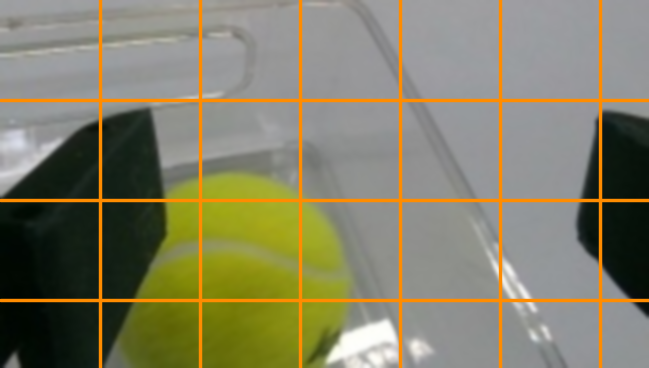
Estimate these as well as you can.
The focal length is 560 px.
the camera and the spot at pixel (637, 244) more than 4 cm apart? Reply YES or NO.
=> YES.
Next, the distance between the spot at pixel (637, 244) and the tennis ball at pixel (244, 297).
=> 8.3 cm.
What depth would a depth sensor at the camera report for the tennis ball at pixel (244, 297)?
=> 13.1 cm.
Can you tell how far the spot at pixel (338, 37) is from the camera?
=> 19.4 cm.
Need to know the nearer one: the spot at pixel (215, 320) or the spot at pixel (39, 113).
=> The spot at pixel (215, 320).
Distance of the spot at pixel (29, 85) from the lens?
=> 21.6 cm.
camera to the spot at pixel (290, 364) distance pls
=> 13.8 cm.
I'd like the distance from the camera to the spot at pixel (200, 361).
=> 13.1 cm.
